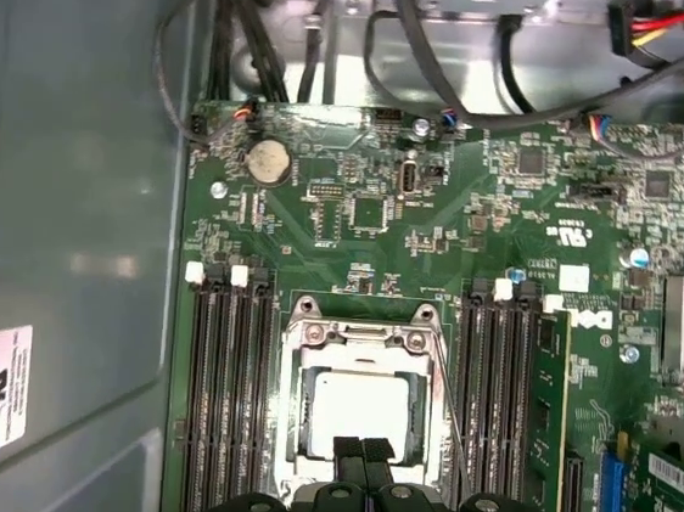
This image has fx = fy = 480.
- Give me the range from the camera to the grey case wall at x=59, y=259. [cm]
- 13.8 centimetres
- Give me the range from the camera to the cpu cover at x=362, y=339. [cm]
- 22.0 centimetres
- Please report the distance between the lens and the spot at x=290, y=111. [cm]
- 23.1 centimetres
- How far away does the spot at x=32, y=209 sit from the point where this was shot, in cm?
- 12.5 centimetres
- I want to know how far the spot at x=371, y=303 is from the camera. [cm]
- 22.6 centimetres
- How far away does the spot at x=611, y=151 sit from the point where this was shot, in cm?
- 22.7 centimetres
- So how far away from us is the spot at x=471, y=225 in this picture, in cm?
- 22.5 centimetres
